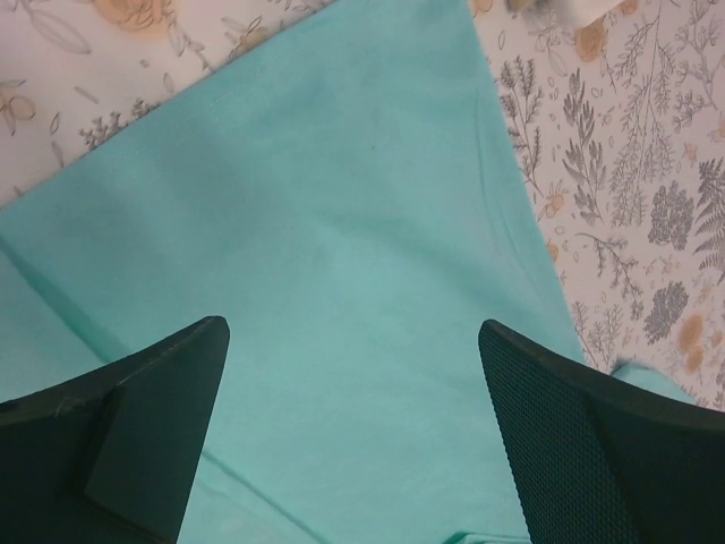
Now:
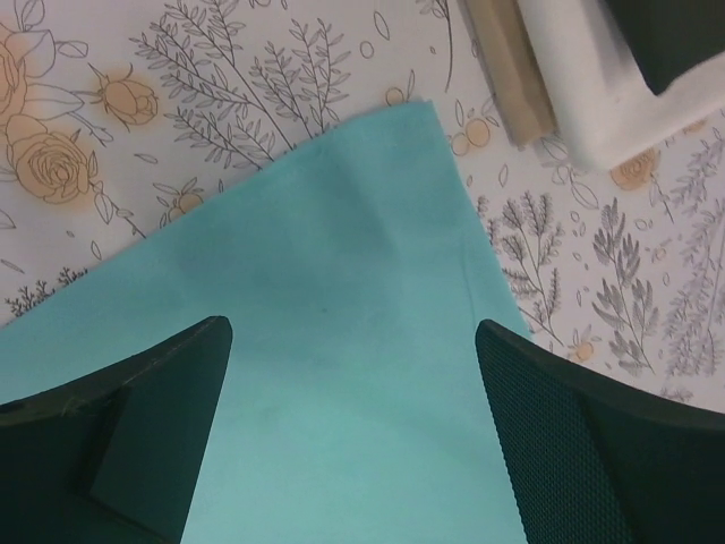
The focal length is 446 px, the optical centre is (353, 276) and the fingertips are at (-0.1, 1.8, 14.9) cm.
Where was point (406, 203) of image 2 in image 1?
[431, 57]
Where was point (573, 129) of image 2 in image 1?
out of view
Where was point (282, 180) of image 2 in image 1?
[332, 25]
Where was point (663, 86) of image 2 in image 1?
out of view
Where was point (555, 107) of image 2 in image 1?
out of view
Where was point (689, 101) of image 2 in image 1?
out of view
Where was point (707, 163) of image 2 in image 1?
[637, 44]
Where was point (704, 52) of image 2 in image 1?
out of view
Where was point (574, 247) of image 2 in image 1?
[551, 109]
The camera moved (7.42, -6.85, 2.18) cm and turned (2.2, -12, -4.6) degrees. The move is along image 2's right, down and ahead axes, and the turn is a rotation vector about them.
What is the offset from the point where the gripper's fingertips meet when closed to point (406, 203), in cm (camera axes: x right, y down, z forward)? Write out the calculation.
Same point in image 1: (431, 57)
Lens distortion: small
Without the rotation = (431, 57) rotated by (-2.2, 12, 4.6) degrees = (548, 76)
Disparity in x = 548 - 406 = 142 px
Pixels from centre = 548 - 353 = 195 px
Depth = (focal length * move right - pixels from centre * move ahead) / disparity = (446 * 7.42 - 195 * 2.18) / 142 = (3309.32 - 425.1) / 142 = 2884.22 / 142 = 20.3 cm
Right of the camera = (x - centre x) * depth / focal length = (406 - 353) * 20.3 / 446 = 2.4 cm
Down from the camera = (y - centre y) * depth / focal length = (203 - 276) * 20.3 / 446 = -3.3 cm
From the fingertips = (right, down, depth) - fingertips = (2.4, -3.3, 20.3) - (-0.1, 1.8, 14.9) = (2.5, -5.1, 5.4) cm
Is that point where the fingertips would close? no
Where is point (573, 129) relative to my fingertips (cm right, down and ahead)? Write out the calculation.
Same point in image 1: out of view, so can't triangulate
Depth by eye: about 17.8 cm
Right of the camera = (x - centre x) * depth / focal length = (573 - 353) * 17.8 / 446 = 8.8 cm
Down from the camera = (y - centre y) * depth / focal length = (129 - 276) * 17.8 / 446 = -5.9 cm
From the fingertips = (right, down, depth) - fingertips = (8.8, -5.9, 17.8) - (-0.1, 1.8, 14.9) = (8.9, -7.7, 2.9) cm
Is that point where the fingertips would close? no
